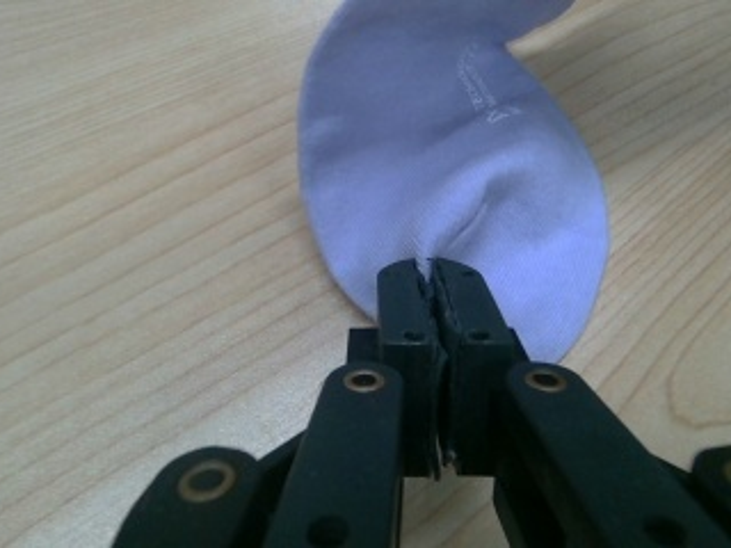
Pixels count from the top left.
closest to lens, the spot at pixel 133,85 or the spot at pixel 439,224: The spot at pixel 439,224
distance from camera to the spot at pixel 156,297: 124 mm
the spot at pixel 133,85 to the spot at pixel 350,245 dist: 100 mm
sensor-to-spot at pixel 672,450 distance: 104 mm
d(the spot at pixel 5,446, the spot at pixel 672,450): 144 mm
